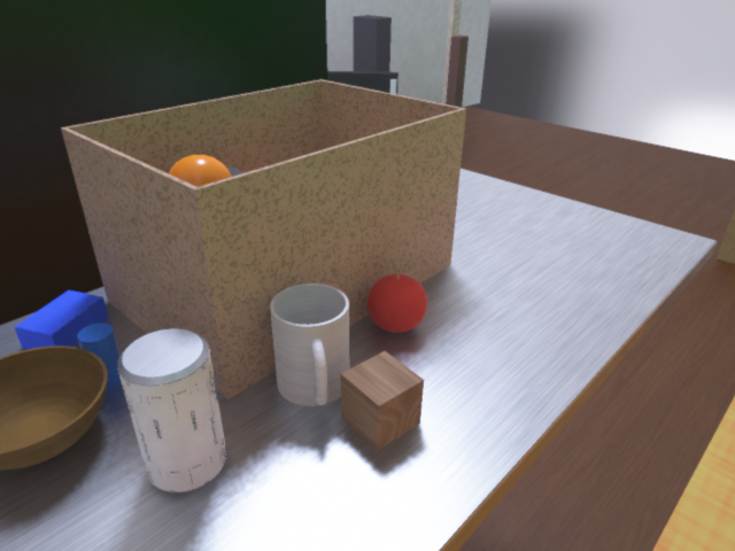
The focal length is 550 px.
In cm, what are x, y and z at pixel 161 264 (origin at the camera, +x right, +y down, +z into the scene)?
(-20.1, -1.1, 53.2)

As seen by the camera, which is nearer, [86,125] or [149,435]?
[149,435]

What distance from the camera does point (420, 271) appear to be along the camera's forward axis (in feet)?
2.394

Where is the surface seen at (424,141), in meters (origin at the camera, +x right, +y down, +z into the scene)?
(0.065, -0.155, 0.634)

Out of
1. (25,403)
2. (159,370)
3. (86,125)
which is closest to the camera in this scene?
(159,370)

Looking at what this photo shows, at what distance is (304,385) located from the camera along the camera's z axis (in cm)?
52.2

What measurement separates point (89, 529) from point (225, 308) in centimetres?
20.1

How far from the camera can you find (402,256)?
0.684m

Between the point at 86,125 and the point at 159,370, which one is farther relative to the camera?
the point at 86,125

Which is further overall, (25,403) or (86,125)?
(86,125)

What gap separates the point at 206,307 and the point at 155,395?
12.2 centimetres

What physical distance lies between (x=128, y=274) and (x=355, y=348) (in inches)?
10.46

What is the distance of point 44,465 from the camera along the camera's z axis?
46.9cm

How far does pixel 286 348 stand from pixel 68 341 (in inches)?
10.86

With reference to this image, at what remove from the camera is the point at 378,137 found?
571mm

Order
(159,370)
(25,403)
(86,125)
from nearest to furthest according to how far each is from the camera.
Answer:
(159,370) → (25,403) → (86,125)

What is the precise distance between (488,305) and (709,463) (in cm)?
49.6

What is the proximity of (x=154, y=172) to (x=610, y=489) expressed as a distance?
1543 mm

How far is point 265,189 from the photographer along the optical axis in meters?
0.484

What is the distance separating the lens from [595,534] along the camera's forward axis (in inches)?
56.04

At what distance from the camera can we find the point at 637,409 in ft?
5.978

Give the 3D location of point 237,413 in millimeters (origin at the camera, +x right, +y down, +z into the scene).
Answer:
(-125, 133, 525)

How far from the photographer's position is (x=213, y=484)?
45.4 cm
